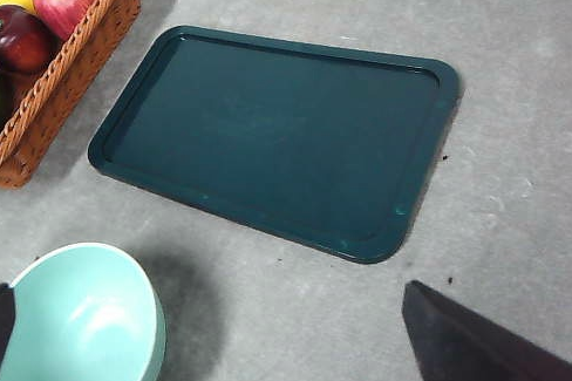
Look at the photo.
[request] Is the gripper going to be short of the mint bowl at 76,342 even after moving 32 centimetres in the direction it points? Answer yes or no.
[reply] no
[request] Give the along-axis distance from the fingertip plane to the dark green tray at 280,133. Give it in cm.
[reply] For the fingertips to be even with the dark green tray at 280,133, the arm must advance 28.1 centimetres.
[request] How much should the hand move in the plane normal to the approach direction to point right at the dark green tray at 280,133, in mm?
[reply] The in-plane displacement from the gripper axis to the dark green tray at 280,133 amounts to 55 millimetres to the right and 46 millimetres down.
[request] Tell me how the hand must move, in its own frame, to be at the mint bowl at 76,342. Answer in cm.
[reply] The TCP reaches the mint bowl at 76,342 after a tool-frame translation of 9.2 centimetres to the left, 17.2 centimetres down and 19.6 centimetres forward.
